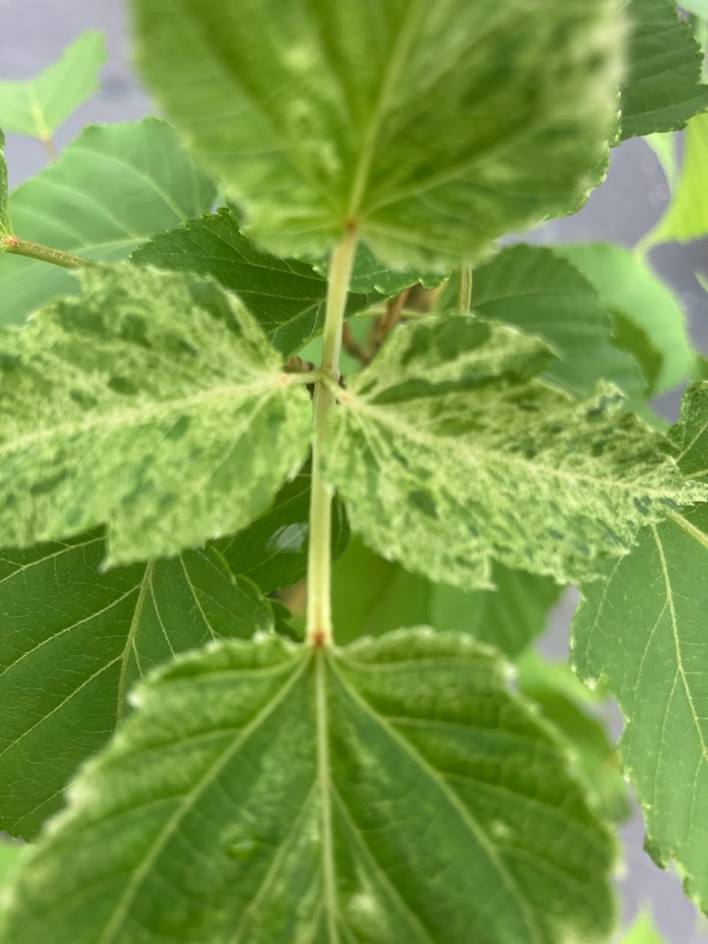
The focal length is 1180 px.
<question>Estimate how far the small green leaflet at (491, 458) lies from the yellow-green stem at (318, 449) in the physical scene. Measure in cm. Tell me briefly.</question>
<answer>Straight line: 3.0 centimeters.</answer>
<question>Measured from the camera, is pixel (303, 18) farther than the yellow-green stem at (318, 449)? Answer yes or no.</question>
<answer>No</answer>
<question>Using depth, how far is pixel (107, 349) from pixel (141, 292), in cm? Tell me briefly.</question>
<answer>approx 1.0 centimeters</answer>
